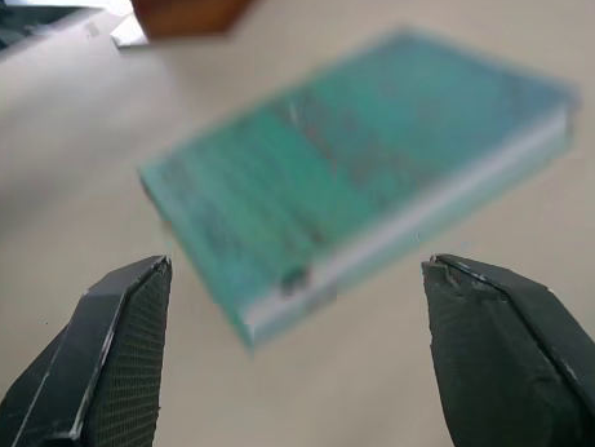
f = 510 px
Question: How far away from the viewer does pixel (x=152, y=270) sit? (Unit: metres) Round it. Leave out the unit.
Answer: 0.09

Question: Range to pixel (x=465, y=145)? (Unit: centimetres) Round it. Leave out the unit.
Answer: 30

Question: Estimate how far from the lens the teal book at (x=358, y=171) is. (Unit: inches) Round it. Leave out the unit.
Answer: 12

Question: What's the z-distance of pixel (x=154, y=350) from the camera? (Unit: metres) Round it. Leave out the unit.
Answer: 0.09

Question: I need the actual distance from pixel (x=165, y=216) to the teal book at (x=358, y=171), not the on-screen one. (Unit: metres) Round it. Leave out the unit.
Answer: 0.13

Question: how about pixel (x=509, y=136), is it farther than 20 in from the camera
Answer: no

